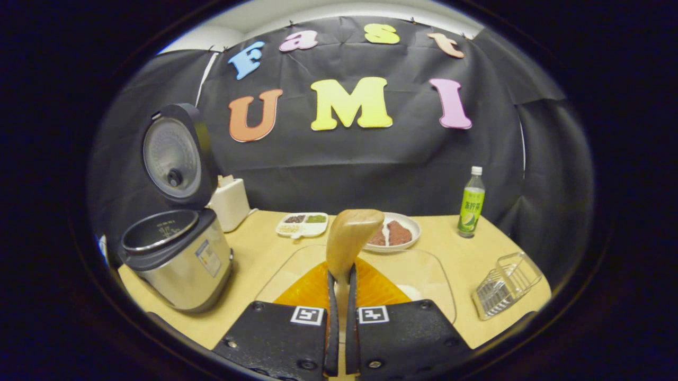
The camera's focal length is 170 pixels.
- whether point <388, 117> is farther from the viewer than point <236, 266>
= yes
- which is deeper point <248, 152> or point <264, 230>
= point <248, 152>
- Work out how far point <371, 286> is from the camera's viewpoint. (in inches) Digits only.
= 3.4
- dist point <264, 230> to point <470, 262> in inches? Digits only.
= 24.0
- How far is point <388, 117> to point <371, 286> in inches? Digits only.
= 28.7
